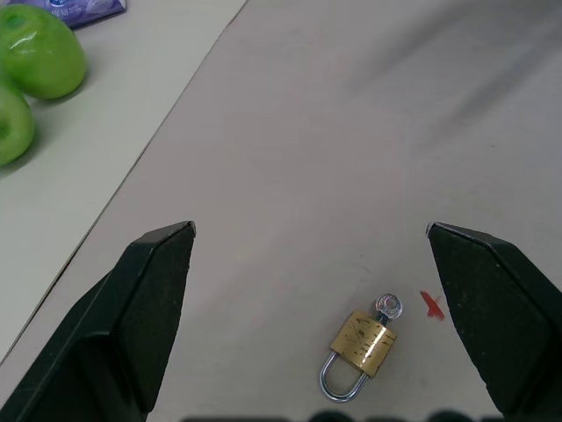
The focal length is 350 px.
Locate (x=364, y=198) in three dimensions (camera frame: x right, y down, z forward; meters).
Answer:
(0.047, -0.008, 0.197)

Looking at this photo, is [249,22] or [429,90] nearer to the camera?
[429,90]

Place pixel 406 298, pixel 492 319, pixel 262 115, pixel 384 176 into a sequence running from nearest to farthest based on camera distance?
pixel 492 319
pixel 406 298
pixel 384 176
pixel 262 115

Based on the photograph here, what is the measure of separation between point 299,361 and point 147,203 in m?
0.133

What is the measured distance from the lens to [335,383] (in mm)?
150

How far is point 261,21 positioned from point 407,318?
0.283m

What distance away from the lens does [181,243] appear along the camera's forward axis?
9.3 cm

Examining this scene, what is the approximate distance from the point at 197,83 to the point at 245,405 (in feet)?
0.760

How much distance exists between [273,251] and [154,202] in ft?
0.281

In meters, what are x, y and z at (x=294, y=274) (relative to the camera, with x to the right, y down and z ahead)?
(0.007, 0.032, 0.179)

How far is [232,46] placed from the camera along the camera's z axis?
300 mm

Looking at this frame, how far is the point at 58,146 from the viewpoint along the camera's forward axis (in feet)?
0.853

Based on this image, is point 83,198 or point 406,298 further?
point 83,198

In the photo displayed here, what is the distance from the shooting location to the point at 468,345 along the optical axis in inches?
3.29

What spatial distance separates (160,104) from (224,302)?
0.170 metres

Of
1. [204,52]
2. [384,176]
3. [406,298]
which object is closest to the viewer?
[406,298]

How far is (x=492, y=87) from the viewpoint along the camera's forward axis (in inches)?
9.05

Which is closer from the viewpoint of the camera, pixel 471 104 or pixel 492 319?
pixel 492 319

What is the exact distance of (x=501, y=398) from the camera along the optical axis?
0.071 m

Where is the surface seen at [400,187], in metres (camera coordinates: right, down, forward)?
(0.068, -0.014, 0.197)

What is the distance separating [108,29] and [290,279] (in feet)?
1.098

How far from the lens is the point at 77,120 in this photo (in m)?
0.274

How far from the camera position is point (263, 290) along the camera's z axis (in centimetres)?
17.7
